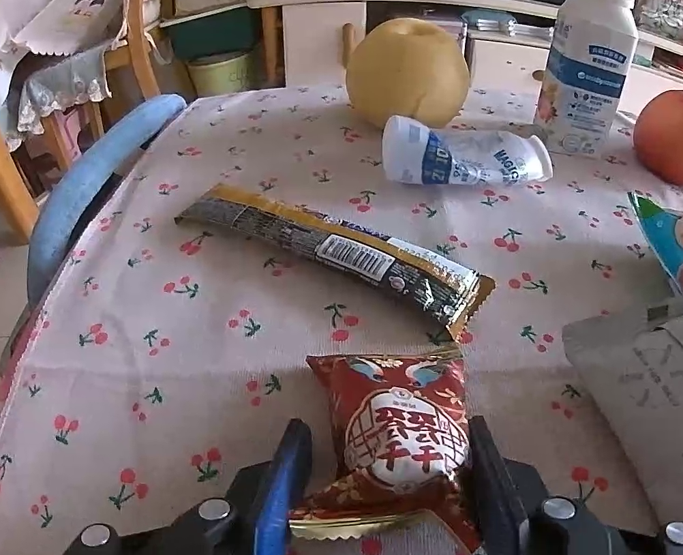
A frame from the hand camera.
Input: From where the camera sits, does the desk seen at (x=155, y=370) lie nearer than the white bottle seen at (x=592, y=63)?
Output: Yes
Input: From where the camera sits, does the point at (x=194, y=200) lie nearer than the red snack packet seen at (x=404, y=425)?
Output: No
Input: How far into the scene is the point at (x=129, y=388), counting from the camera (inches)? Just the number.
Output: 5.6
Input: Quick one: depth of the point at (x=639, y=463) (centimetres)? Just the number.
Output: 10.1
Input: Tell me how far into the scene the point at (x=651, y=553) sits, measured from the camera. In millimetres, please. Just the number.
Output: 51
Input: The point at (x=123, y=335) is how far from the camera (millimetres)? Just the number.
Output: 161
